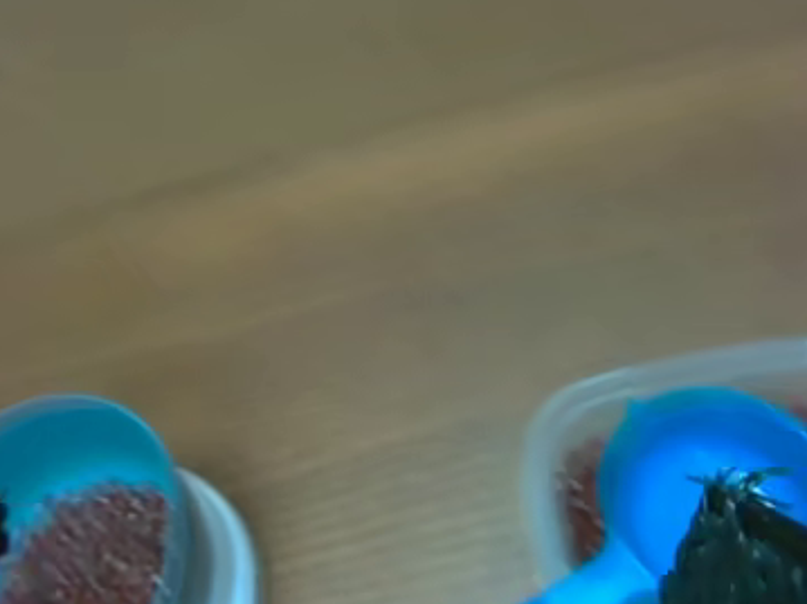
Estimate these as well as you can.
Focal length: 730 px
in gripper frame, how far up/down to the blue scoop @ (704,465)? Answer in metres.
down: 0.134 metres
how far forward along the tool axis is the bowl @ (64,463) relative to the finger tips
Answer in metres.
0.244 metres
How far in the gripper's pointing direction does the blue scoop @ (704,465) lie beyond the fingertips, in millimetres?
169 millimetres
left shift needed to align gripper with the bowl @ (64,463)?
yep
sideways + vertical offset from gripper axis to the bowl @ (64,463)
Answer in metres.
left: 0.152 metres; down: 0.199 metres
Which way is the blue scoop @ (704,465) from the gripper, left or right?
right
